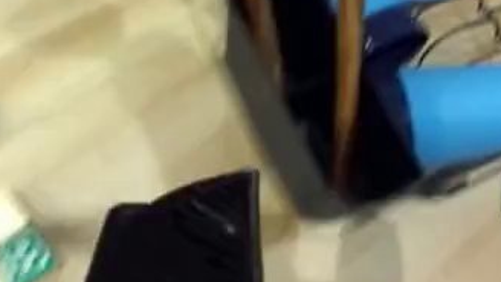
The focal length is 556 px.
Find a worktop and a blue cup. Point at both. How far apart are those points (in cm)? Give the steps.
Worktop: pixel (82, 55), depth: about 41.3 cm
Blue cup: pixel (486, 107), depth: about 34.3 cm
Gap across the image: about 27.5 cm
Depth gap = 41.3 - 34.3 = 7.0 cm
Total distance = sqrt(gap across the image^2 + depth gap^2) = sqrt(27.5^2 + 7.0^2) = 28.4 cm
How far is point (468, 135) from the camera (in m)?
0.343
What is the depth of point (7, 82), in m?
0.398
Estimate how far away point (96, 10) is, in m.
0.427
